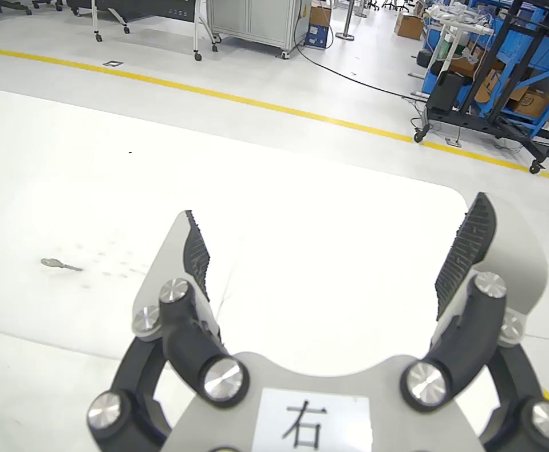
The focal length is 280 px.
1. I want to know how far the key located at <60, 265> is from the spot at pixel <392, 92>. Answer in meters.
Best guess: 2.91 m.
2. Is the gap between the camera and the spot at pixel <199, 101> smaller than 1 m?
no
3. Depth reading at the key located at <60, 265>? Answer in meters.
Roughly 0.35 m from the viewpoint.
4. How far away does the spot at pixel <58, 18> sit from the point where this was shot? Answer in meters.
I'd say 3.16 m.
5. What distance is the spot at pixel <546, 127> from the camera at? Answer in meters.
2.17 m from the camera.
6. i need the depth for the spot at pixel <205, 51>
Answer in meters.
2.75 m, roughly.
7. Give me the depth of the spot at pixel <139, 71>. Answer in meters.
Its depth is about 2.31 m.
